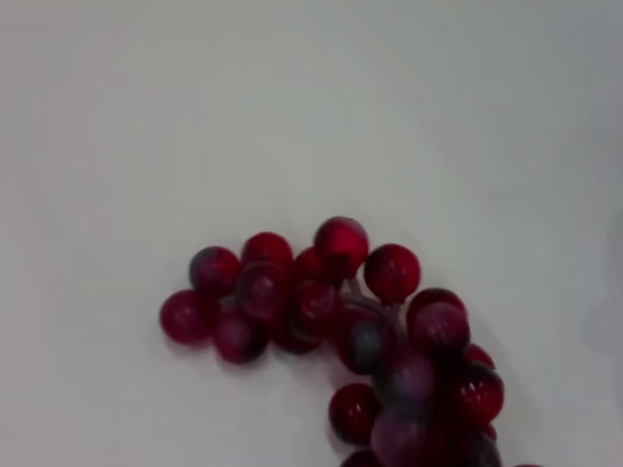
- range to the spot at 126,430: 24 centimeters
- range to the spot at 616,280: 27 centimeters
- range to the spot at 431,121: 30 centimeters
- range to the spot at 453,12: 34 centimeters
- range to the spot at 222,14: 34 centimeters
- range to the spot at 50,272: 27 centimeters
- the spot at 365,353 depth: 22 centimeters
